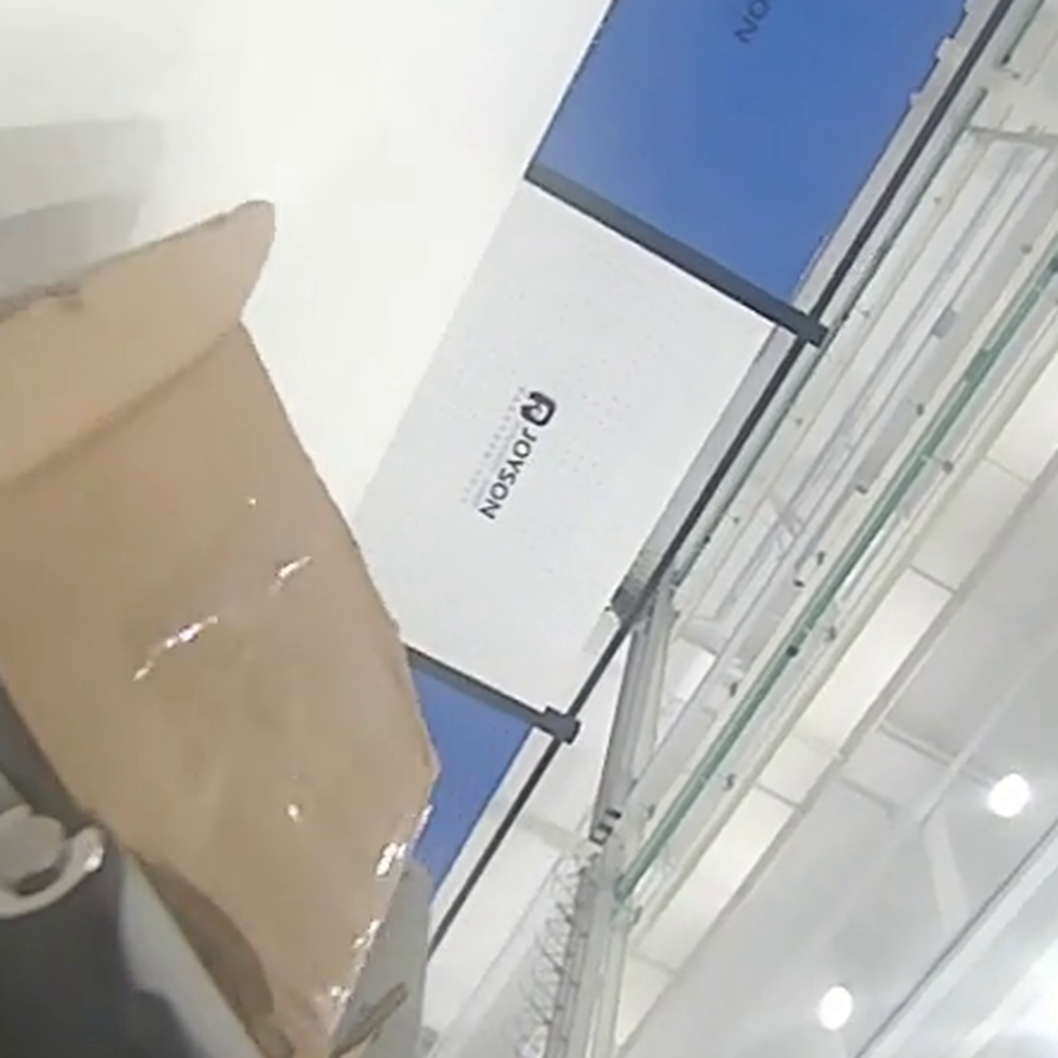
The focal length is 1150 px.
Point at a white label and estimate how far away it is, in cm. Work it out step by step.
Position in the image: (591, 366)
Edge pixels: (429, 652), (648, 252)
Size in pixels = sqrt((648 - 429)^2 + (652 - 252)^2) = 456 px
True size: about 134.5 cm
Depth = focal length * true size / size in pixels = 1150 * 134.5 / 456 = 339.2 cm
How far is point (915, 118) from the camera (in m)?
2.883
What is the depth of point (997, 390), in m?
5.231
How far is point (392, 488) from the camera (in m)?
3.302
